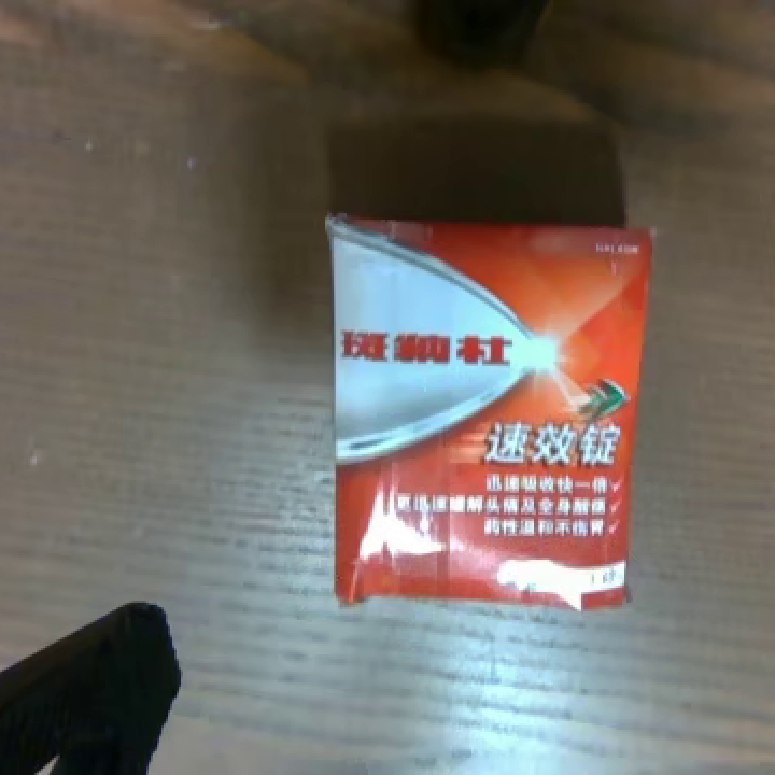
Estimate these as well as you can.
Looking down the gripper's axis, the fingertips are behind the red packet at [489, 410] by 6 cm.
